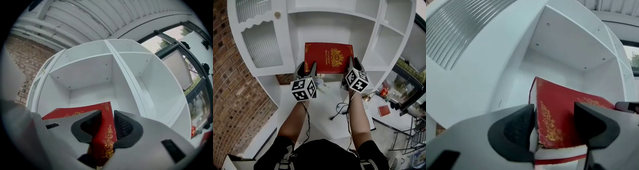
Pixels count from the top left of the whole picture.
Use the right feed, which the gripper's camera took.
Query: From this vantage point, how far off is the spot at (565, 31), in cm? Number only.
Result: 22.3
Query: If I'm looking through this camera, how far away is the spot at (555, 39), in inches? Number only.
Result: 11.1
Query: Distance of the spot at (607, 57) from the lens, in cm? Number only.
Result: 25.0
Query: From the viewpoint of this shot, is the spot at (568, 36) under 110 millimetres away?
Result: nope
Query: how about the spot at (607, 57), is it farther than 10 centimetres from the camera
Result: yep
